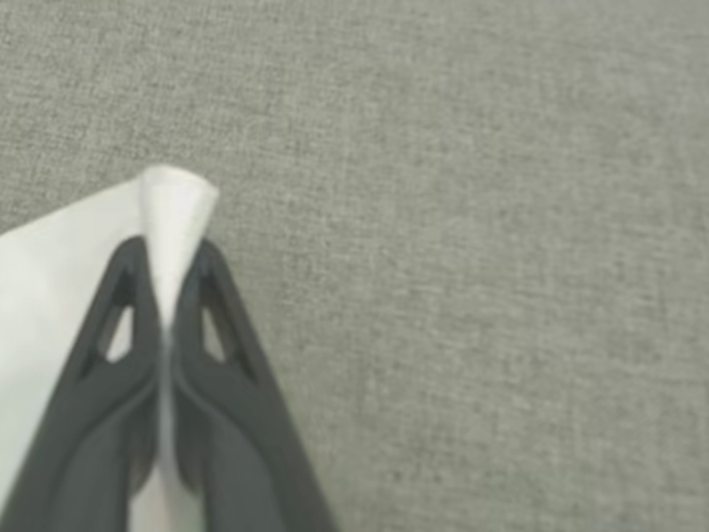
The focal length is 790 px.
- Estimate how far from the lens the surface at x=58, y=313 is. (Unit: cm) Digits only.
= 12.6
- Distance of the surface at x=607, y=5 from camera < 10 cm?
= nope
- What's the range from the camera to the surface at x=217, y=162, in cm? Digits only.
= 16.1
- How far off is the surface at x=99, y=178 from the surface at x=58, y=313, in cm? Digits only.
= 3.8
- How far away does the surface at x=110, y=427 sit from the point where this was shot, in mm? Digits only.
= 72
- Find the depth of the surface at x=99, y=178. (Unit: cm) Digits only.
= 15.4
